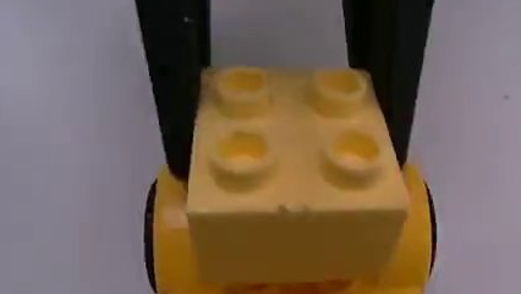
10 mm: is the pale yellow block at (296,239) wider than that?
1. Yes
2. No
1. Yes

